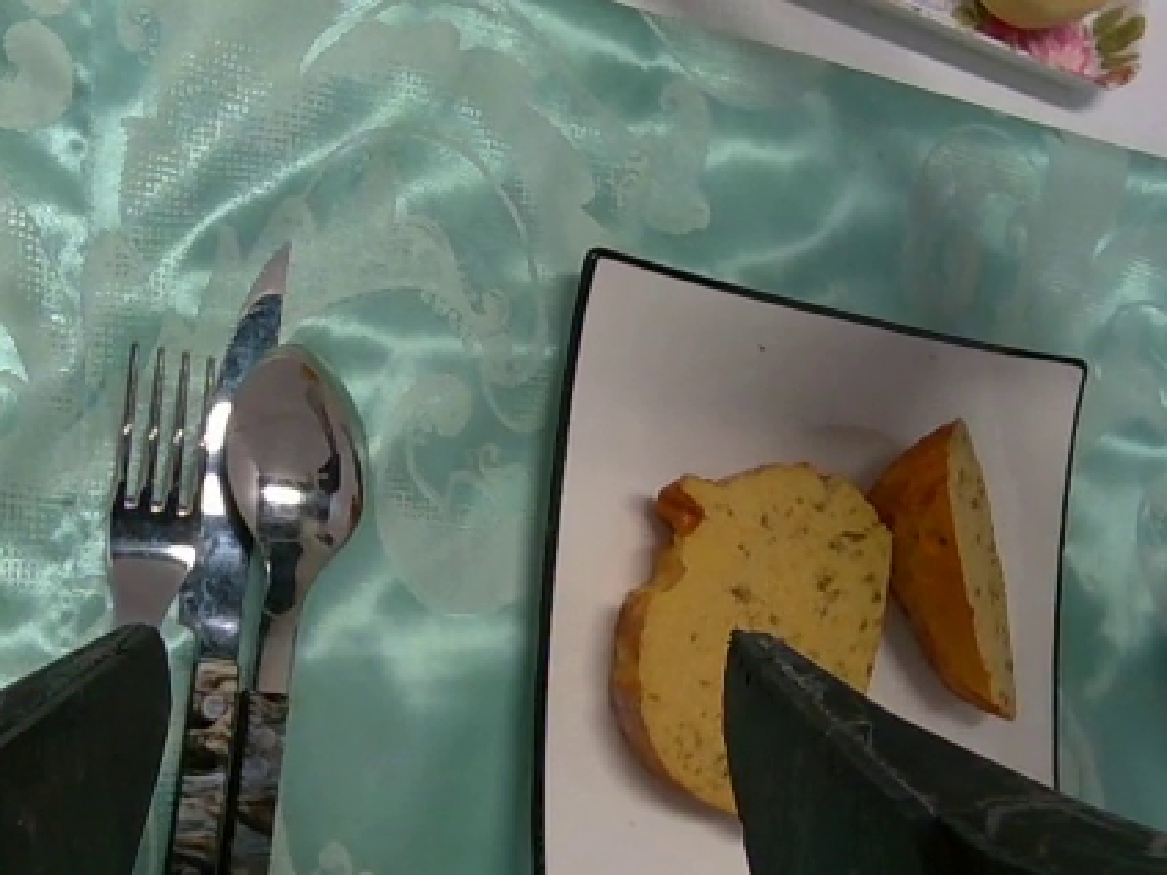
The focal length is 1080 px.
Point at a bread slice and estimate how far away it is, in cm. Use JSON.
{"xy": [931, 496], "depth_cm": 34.4}
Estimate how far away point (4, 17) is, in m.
0.280
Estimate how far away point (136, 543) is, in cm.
28.7
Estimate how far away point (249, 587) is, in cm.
29.8
